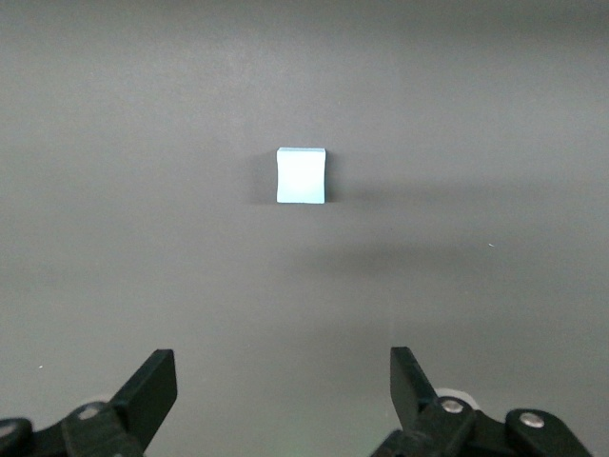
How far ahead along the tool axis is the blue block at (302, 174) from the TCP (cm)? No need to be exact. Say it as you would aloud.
twenty-nine centimetres

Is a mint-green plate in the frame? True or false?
false

